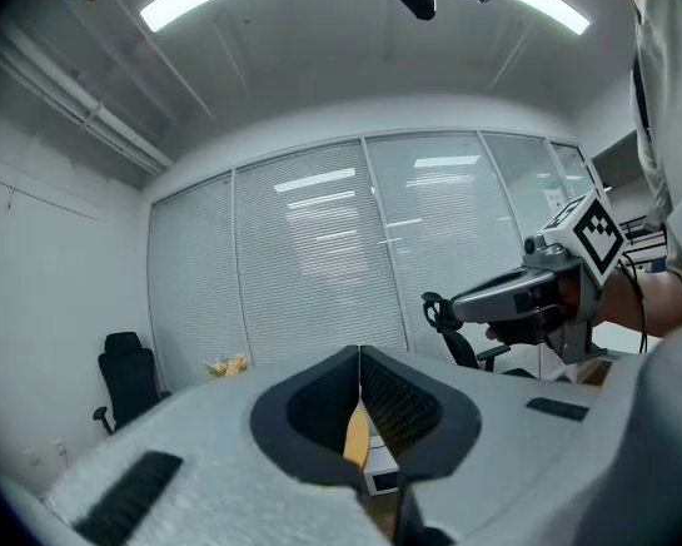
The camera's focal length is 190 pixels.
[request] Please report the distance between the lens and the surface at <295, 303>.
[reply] Its depth is about 1.25 meters.
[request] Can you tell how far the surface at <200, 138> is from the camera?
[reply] I'd say 1.41 meters.
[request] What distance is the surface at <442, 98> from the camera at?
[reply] That's 1.20 meters.
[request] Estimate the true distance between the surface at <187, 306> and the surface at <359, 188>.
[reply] About 1.64 meters.
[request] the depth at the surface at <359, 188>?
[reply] 1.25 meters or so.
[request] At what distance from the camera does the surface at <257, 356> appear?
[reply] It's 1.25 meters away.
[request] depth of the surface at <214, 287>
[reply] Maybe 1.31 meters.
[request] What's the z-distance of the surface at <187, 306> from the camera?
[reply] Estimated at 1.32 meters.
